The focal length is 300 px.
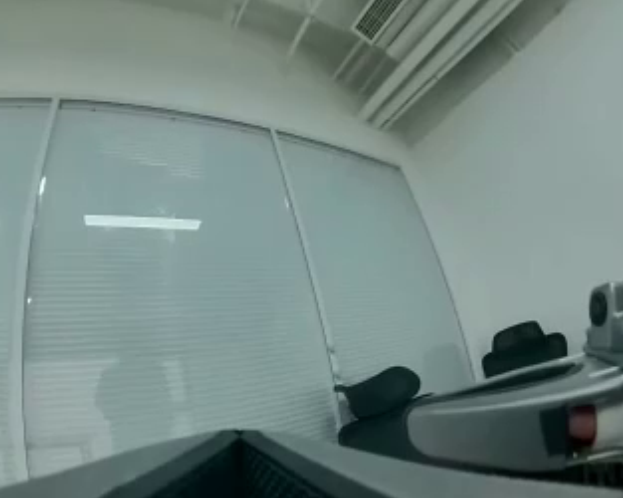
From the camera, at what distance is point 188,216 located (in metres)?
1.035

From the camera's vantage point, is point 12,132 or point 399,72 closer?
point 12,132

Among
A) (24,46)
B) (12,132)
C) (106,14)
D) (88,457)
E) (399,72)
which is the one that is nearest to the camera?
(88,457)

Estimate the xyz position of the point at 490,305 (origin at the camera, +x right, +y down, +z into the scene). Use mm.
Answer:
(1073, 312, 1726)

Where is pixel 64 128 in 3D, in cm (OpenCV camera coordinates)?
(-93.4, -51.2, 89.1)

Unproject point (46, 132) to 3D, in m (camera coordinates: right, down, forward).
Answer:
(-0.978, -0.488, 0.836)

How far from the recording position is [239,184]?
48.95 inches

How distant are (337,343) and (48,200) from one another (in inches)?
46.64

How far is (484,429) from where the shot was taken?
0.109m

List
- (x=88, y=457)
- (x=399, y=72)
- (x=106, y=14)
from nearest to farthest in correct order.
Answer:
(x=88, y=457), (x=106, y=14), (x=399, y=72)

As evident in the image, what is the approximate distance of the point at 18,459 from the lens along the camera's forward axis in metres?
0.409

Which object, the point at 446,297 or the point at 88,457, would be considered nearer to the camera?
the point at 88,457

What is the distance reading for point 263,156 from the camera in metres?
1.408

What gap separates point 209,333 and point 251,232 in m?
0.445

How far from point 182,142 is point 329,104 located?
1.202 meters

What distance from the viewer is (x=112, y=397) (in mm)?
638

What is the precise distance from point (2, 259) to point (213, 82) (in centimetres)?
134.9

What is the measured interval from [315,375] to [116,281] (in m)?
0.762

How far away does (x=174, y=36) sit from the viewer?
1503mm

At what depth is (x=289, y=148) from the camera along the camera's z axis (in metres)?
1.541

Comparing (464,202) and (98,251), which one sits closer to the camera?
(98,251)

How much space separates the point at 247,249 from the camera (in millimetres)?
1114

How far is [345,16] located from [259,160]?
1.418 metres
